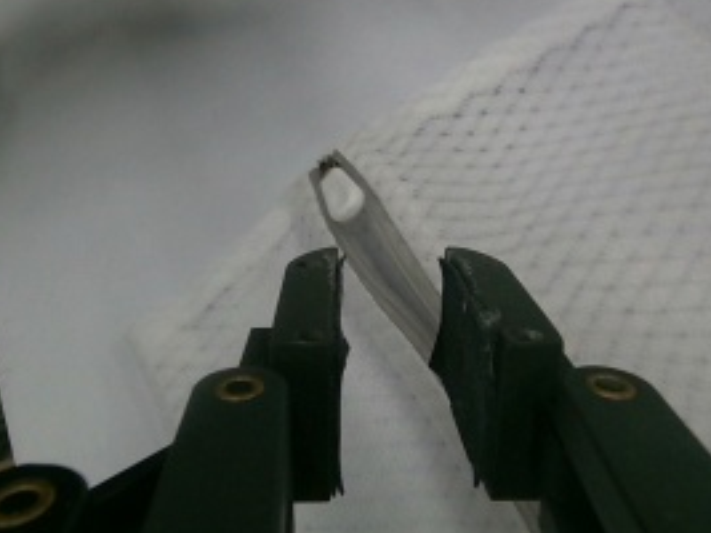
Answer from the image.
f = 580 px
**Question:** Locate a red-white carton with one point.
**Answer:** I don't see any red-white carton in this image.

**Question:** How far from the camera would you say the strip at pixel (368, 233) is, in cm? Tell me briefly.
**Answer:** It's about 16.5 cm away.

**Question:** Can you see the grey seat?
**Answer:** No

